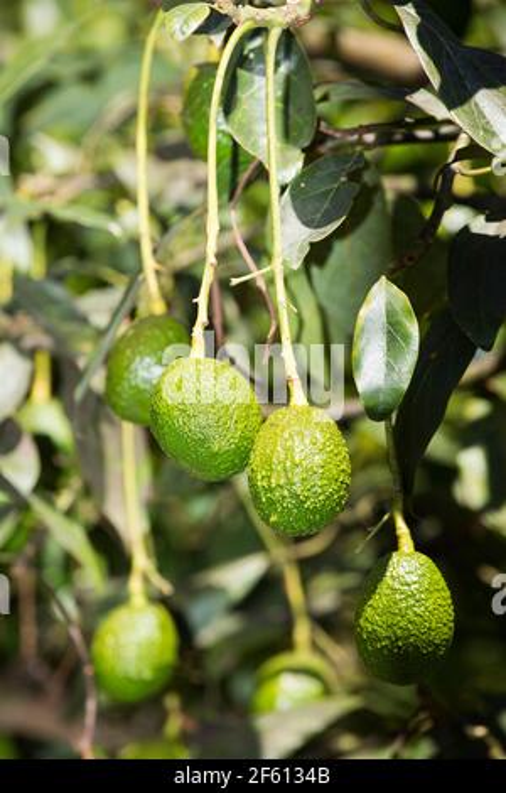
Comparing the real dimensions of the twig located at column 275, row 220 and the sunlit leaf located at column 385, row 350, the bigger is the twig.
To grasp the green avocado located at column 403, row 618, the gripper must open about 0.07 m.
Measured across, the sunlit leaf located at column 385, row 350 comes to 0.04 m.
